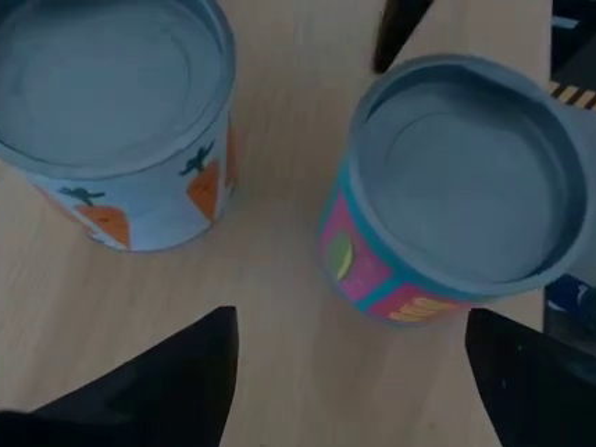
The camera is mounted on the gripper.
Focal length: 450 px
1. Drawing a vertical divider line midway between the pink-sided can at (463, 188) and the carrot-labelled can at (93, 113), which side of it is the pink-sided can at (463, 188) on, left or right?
Right.
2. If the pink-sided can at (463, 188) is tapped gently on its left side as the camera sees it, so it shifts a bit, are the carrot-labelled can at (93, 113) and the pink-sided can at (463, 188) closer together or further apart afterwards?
Further apart.
